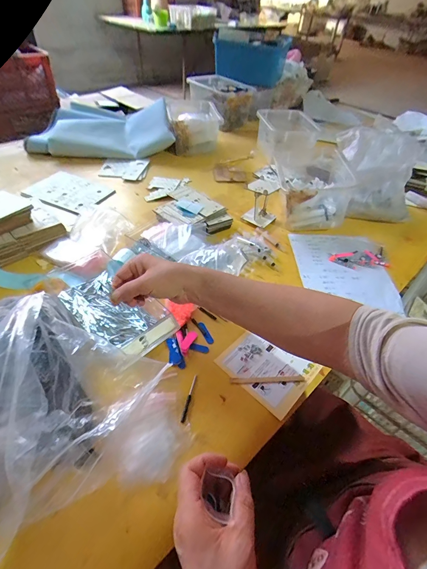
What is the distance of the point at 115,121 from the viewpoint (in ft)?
3.691

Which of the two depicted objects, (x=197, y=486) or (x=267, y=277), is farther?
(x=267, y=277)

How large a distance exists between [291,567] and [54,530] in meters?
0.290

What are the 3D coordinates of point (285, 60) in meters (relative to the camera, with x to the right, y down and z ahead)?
(0.359, -1.127, 1.487)

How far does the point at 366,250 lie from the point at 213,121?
2.218 feet

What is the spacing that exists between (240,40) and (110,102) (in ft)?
3.796

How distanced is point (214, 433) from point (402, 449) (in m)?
0.344

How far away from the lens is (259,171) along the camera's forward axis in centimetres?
102.1

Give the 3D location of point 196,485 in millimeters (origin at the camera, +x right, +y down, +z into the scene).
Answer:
(-17, 202, 298)

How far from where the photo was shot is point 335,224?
0.768 meters

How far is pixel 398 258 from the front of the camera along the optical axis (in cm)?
75.4

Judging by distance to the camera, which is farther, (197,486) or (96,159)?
(96,159)

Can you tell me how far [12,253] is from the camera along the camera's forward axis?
624 mm

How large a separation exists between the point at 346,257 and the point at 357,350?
435mm

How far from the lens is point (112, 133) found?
1.105 m

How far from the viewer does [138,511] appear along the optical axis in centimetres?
35.9

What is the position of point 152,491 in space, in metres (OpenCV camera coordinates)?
(-0.076, 0.259, 0.371)

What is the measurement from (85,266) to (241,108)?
108.1 cm

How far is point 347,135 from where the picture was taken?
33.24 inches

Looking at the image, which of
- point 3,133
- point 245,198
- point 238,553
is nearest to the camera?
point 238,553

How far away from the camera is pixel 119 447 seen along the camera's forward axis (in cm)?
38.8

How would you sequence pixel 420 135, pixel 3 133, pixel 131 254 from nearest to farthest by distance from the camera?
1. pixel 131 254
2. pixel 420 135
3. pixel 3 133

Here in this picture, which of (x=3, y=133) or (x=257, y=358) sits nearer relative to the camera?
(x=257, y=358)
